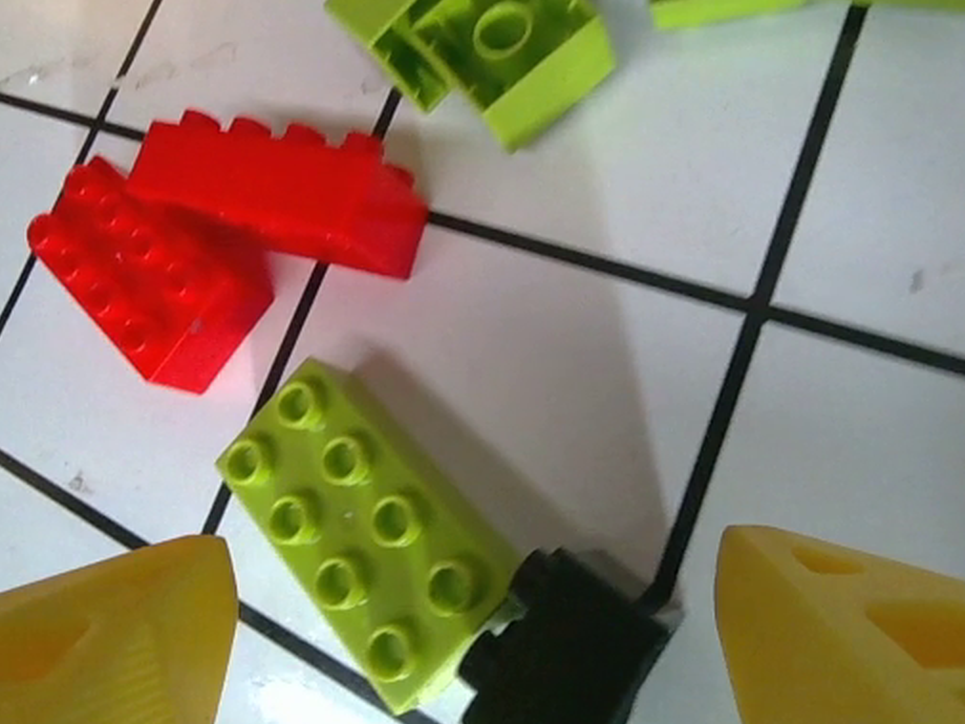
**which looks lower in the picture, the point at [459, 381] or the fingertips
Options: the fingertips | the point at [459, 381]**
the fingertips

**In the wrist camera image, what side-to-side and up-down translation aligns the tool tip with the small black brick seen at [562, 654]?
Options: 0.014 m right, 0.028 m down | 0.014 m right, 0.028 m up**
0.014 m right, 0.028 m down

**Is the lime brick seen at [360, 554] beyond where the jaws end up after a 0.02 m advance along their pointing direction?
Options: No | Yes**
Yes

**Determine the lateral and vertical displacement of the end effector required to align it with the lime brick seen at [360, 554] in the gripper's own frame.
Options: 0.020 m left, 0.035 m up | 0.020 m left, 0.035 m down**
0.020 m left, 0.035 m down

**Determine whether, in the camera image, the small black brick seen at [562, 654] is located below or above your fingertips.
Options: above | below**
below

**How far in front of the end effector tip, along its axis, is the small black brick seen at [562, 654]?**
0.010 m

